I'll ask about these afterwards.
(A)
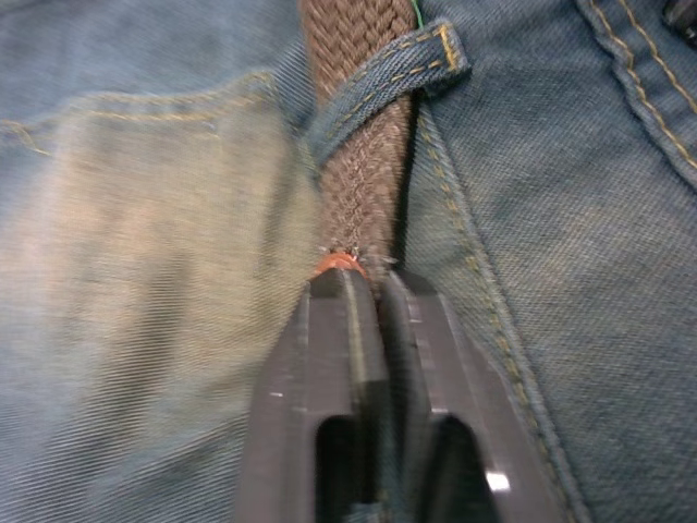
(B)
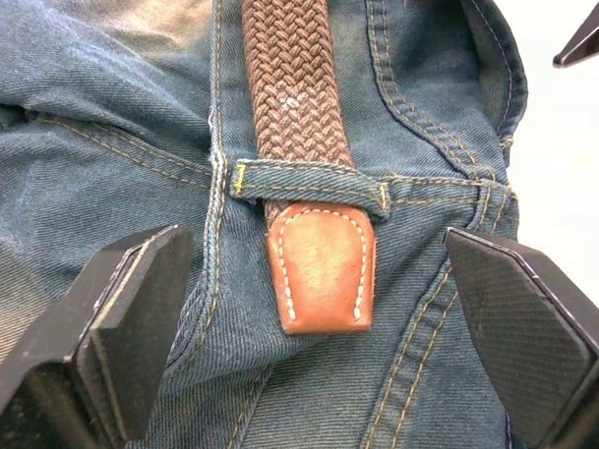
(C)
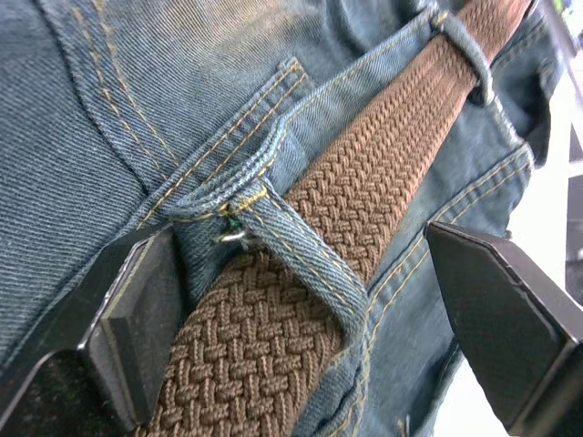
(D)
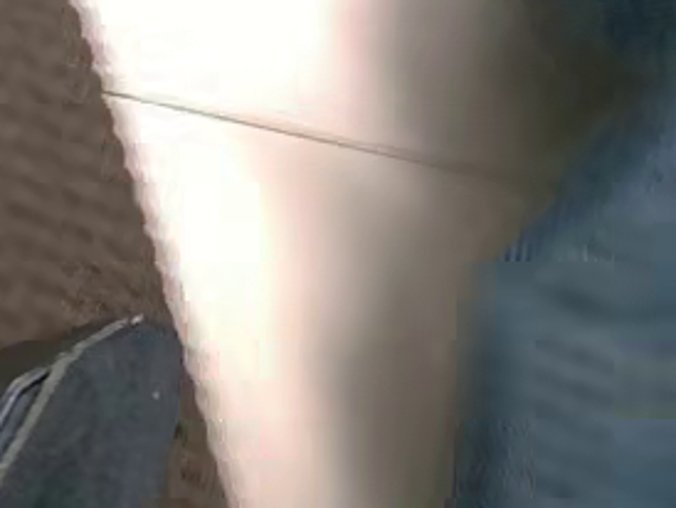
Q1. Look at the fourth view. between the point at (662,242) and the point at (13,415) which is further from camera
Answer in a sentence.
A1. Checking the point at (662,242) against the point at (13,415), the farther from the camera turns out to be the point at (662,242).

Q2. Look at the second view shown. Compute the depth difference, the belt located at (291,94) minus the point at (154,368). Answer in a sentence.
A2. Relative to the point at (154,368), the belt located at (291,94) is further back by 5.7 centimetres.

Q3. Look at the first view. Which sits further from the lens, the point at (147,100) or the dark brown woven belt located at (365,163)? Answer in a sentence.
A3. Depth comparison of the dark brown woven belt located at (365,163) and the point at (147,100): the farther is the point at (147,100).

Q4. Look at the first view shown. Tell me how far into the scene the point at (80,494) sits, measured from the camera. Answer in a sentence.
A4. The camera is separated from the point at (80,494) by 9.6 centimetres.

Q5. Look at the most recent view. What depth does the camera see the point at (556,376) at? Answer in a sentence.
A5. Along the camera's viewing axis, the point at (556,376) is 13.0 centimetres out.

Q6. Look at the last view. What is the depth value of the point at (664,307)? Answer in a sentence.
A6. Looking through the camera, the point at (664,307) is about 13.2 centimetres away.

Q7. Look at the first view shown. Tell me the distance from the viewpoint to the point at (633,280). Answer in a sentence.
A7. The estimated depth of the point at (633,280) from the camera is 8.5 centimetres.

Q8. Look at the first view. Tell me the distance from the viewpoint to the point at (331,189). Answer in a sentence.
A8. From where the picture was taken, the point at (331,189) is about 10.6 centimetres away.

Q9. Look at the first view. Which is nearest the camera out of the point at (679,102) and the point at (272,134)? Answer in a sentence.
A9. Between the point at (679,102) and the point at (272,134), the one closer to the camera is the point at (679,102).

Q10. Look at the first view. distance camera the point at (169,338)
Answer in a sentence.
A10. The distance between the camera and the point at (169,338) comes out to 10.8 centimetres.

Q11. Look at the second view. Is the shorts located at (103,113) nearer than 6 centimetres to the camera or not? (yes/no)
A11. No.

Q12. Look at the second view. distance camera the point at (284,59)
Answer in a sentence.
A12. Along the camera's viewing axis, the point at (284,59) is 13.9 centimetres out.

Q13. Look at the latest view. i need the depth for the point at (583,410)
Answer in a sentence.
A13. The point at (583,410) lies at roughly 12.9 centimetres from the camera.

